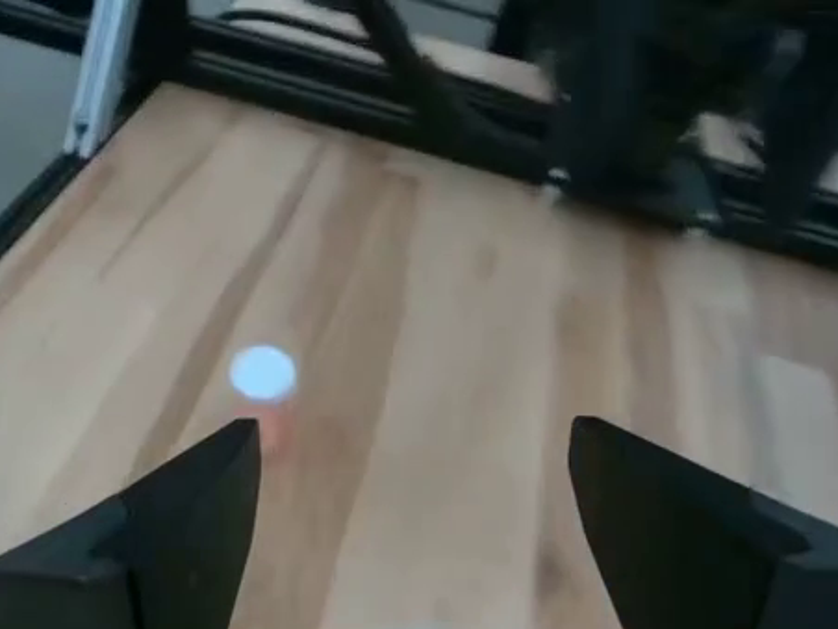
Still short of the white cap @ (x=262, y=364) after the jaws advance 20 cm straight ahead?
no
Which way should the end effector shift to line up with the white cap @ (x=262, y=364), left or right?
left
